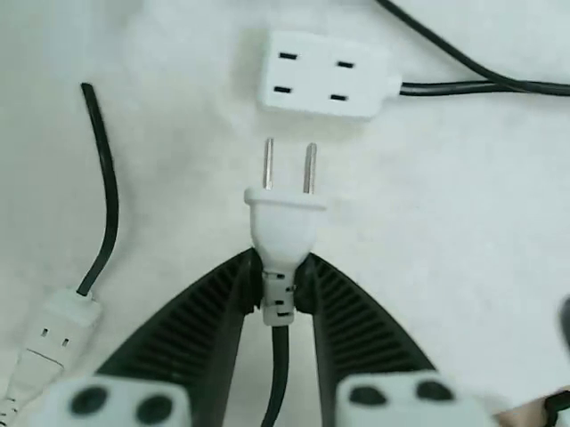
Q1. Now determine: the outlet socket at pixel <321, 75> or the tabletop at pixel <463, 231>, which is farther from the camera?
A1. The tabletop, I'd say.

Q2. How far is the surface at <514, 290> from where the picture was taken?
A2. About 210 millimeters.

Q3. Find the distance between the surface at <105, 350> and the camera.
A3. It's 242 millimeters away.

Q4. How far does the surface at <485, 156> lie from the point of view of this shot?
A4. Depth: 181 millimeters.

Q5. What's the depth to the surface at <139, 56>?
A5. Looks like 171 millimeters.

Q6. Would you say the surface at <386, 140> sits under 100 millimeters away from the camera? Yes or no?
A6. No.

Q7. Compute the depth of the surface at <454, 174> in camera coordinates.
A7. 185 millimeters or so.

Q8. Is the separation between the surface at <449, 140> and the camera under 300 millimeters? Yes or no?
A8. Yes.

